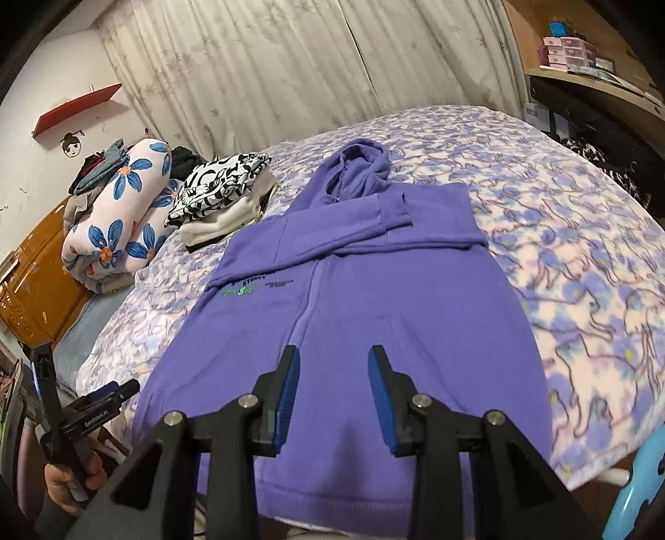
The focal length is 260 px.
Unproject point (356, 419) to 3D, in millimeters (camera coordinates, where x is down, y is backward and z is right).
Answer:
(109, -186, 19)

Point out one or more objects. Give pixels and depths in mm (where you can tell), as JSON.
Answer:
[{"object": "blue stool", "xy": [640, 490]}, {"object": "purple hoodie", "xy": [375, 298], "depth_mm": 294}, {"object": "flowered bedspread", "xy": [582, 270]}, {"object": "rolled flowered quilt", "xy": [120, 208]}]

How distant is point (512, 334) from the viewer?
0.19 m

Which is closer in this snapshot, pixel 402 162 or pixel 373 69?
pixel 402 162

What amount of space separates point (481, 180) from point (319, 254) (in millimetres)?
380

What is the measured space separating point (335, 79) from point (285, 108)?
34.3 centimetres

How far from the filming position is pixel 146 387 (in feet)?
0.91

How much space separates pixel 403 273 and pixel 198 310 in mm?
344

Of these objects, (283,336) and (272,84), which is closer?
(283,336)

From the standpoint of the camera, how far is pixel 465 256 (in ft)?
0.98

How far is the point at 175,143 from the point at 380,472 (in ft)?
6.16

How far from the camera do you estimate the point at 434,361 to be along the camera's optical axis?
0.20 metres

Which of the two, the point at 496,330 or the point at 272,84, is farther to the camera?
the point at 272,84

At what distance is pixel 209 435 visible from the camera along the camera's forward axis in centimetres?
6.3

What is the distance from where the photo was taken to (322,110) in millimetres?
1213

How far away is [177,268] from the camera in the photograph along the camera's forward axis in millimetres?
609

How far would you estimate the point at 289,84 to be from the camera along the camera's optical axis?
1.09 metres

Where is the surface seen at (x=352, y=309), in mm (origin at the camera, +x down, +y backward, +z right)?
(27, -292, 21)
